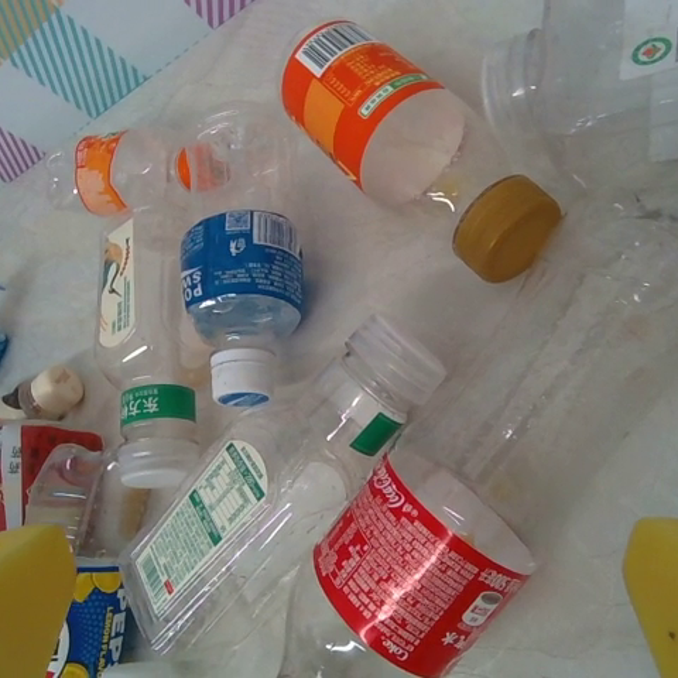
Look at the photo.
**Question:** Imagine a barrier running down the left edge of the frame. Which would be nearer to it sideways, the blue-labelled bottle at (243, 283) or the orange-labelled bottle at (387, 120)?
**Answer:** The blue-labelled bottle

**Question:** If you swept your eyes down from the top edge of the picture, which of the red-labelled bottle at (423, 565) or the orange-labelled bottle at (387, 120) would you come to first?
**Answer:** The orange-labelled bottle

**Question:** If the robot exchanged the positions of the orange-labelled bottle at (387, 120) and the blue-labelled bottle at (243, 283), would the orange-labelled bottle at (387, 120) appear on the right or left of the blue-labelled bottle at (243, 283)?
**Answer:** Left

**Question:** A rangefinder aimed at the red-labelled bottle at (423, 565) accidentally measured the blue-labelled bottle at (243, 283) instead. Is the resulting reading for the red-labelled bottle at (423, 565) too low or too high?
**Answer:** Too high

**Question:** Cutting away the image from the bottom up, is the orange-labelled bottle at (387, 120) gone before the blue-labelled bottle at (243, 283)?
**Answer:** No

